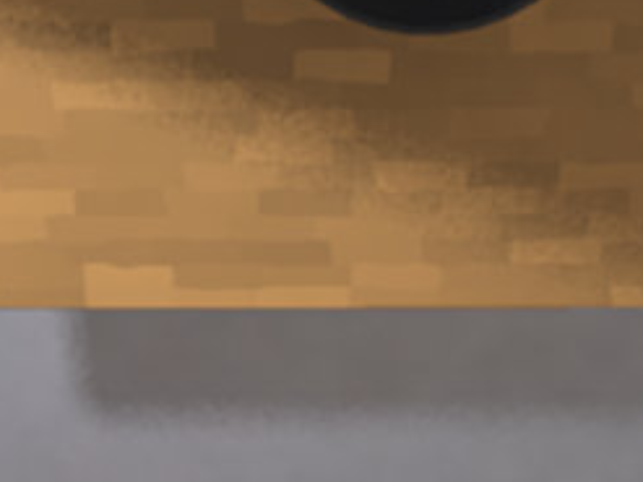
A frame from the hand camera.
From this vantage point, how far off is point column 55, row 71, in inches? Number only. 15.5
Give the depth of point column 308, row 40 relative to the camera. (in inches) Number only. 15.1
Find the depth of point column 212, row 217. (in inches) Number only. 16.5
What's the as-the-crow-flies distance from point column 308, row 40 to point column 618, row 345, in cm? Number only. 110.1
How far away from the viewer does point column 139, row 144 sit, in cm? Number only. 40.6
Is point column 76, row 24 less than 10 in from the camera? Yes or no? No
